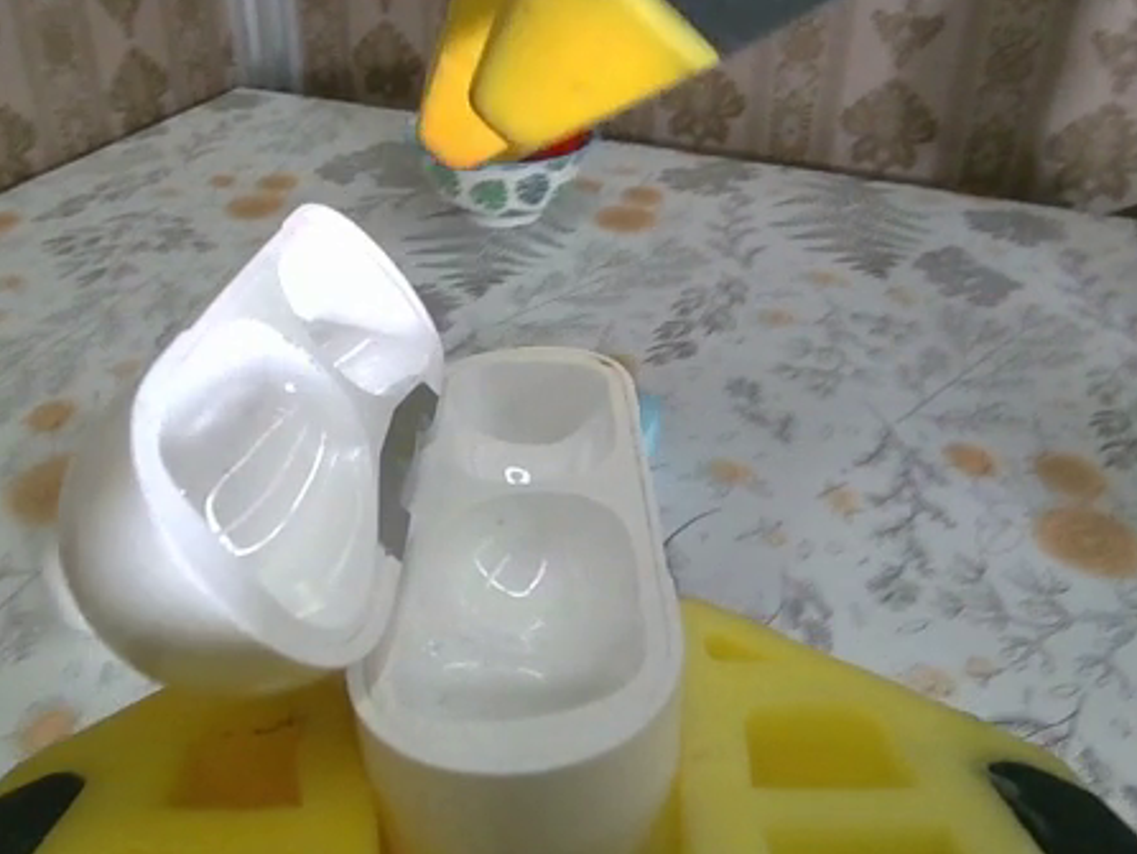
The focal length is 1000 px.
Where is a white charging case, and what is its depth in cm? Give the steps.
Pixel: (521, 623)
Endpoints: (173, 343), (673, 769)
Apparent size = sqrt((673 - 173)^2 + (769 - 343)^2) = 657 px
Real size: about 4.1 cm
Depth = focal length * real size / apparent size = 1000 * 4.1 / 657 = 6.2 cm
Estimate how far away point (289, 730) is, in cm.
6.8
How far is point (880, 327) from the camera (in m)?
0.51
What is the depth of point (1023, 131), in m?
0.69
